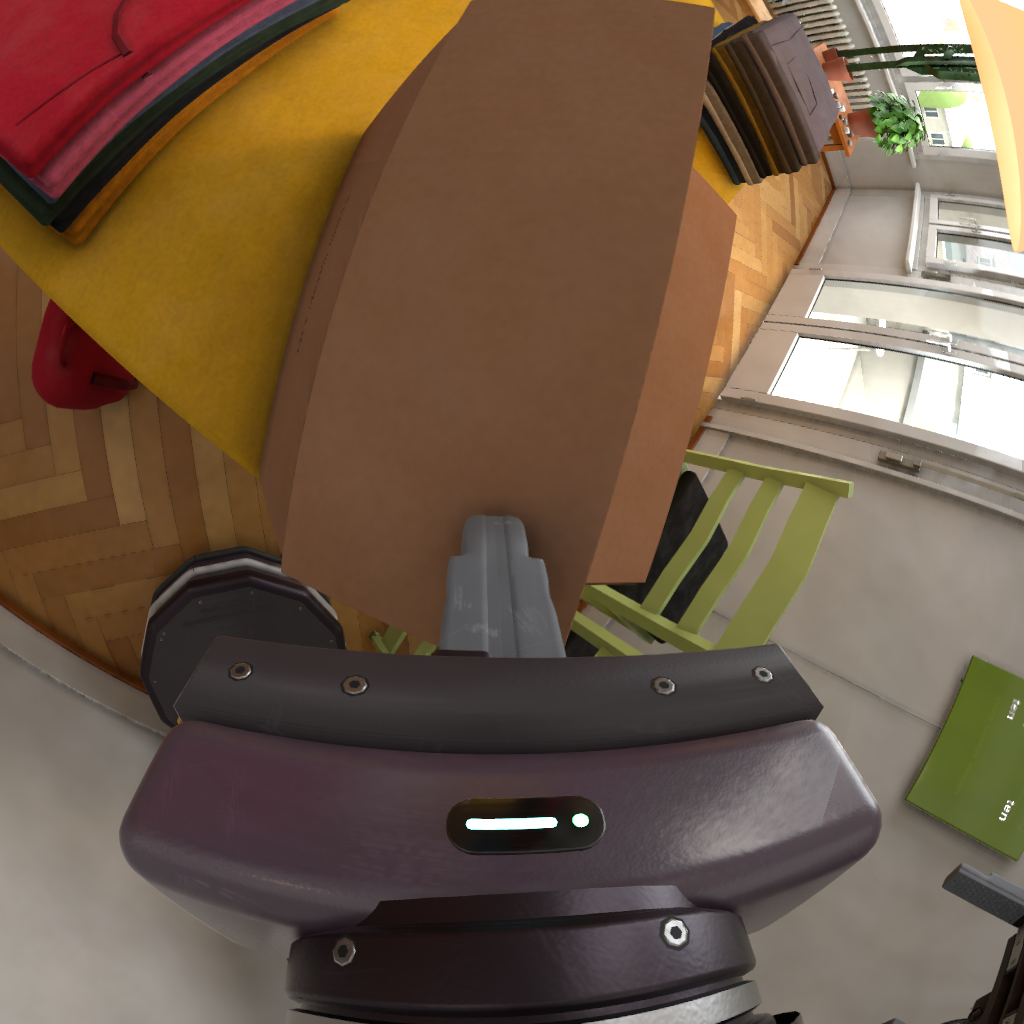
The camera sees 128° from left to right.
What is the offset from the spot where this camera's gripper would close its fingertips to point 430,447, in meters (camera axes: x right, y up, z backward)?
(-0.024, 0.035, -0.009)

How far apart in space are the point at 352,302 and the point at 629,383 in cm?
12.2

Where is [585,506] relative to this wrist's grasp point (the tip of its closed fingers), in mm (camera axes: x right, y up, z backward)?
(33, 12, 4)

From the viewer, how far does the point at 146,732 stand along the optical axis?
81.1 centimetres

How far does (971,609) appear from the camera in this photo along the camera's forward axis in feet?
2.885

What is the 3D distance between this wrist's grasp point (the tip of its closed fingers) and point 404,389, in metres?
0.069

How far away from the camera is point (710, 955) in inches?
1.06

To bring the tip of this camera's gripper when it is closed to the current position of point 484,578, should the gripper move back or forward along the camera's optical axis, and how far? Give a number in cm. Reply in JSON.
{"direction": "back", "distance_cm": 4.3}

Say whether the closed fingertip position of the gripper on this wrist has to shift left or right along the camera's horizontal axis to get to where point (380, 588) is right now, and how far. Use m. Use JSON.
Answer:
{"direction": "left", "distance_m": 0.048}

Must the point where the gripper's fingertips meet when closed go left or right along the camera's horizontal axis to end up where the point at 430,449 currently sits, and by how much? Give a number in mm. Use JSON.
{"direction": "left", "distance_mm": 24}

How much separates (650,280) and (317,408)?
0.146m

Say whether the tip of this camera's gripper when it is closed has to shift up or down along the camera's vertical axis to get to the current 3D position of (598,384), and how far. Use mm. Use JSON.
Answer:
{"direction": "up", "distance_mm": 54}

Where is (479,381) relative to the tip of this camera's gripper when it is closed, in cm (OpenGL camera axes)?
(-0.5, 5.9, -0.2)

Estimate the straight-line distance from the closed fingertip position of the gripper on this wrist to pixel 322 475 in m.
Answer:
0.084

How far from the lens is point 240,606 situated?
830 mm

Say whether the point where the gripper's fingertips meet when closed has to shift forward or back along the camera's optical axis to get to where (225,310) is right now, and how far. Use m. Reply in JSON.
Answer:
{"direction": "forward", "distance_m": 0.152}

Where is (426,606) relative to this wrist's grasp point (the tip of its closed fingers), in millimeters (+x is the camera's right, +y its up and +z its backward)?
(-28, -28, -17)

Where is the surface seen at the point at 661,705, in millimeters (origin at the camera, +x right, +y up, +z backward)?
(24, -31, -66)

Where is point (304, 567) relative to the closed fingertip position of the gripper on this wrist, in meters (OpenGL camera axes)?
(-0.089, -0.016, -0.033)

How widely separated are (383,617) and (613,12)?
1.049 ft
